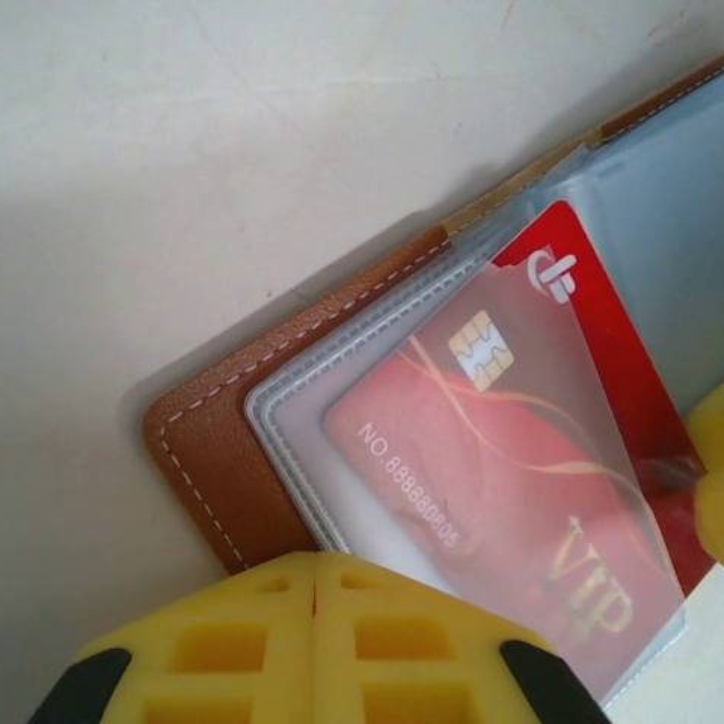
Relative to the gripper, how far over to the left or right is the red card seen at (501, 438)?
3 cm to the right
